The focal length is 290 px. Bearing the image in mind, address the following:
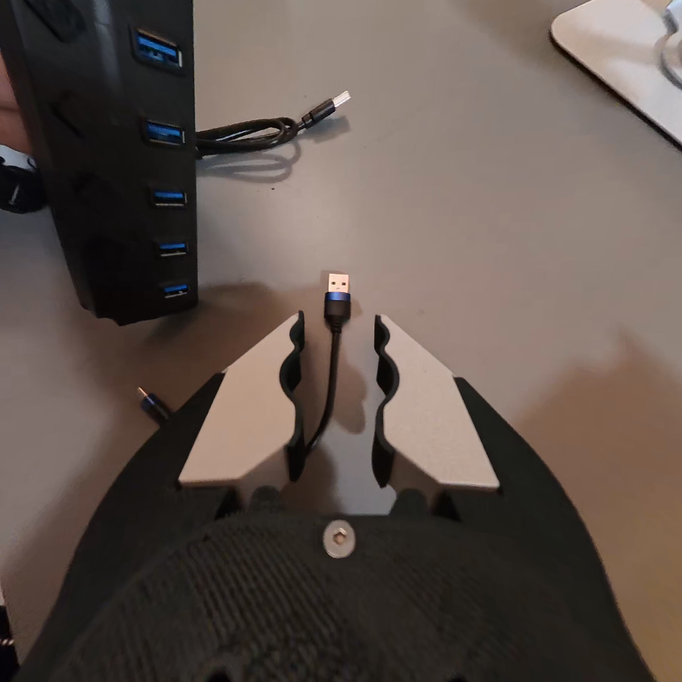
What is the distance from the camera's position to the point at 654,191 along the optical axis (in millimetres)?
198

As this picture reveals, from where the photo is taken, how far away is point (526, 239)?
0.186 metres

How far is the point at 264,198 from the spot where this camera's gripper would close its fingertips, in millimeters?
103

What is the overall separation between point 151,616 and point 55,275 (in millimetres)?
210

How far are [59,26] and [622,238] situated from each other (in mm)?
281

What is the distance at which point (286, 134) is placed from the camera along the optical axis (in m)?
0.193

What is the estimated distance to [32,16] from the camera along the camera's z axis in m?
0.072

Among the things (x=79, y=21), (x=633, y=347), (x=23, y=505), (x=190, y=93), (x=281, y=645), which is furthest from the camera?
(x=633, y=347)

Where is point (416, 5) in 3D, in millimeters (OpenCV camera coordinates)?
(66, -294, 251)

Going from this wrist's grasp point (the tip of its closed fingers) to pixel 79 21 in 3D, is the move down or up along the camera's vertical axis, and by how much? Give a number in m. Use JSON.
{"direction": "up", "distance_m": 0.072}

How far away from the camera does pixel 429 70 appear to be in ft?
0.749

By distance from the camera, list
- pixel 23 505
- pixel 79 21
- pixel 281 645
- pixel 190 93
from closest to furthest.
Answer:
pixel 281 645
pixel 79 21
pixel 190 93
pixel 23 505

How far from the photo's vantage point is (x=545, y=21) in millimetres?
248

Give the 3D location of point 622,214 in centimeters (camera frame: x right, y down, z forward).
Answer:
(18.9, -8.5, 19.2)

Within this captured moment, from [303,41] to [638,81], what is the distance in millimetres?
267

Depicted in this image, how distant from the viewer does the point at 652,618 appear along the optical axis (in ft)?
0.423

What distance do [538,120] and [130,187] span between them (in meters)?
0.274

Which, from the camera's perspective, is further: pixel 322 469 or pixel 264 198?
pixel 264 198

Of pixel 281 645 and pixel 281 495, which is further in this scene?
pixel 281 495

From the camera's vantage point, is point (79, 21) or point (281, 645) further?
point (79, 21)

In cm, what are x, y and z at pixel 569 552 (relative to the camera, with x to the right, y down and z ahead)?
(4.1, 3.8, 5.2)

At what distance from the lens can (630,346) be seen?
0.166 metres

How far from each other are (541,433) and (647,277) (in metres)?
0.126

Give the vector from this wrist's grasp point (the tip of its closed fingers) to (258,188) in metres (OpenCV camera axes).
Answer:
(-0.056, -0.088, 0.040)

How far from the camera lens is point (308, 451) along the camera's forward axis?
0.483ft

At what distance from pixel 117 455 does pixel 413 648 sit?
163 mm

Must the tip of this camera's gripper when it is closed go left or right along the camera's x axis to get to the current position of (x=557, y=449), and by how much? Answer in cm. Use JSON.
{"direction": "right", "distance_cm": 11.3}
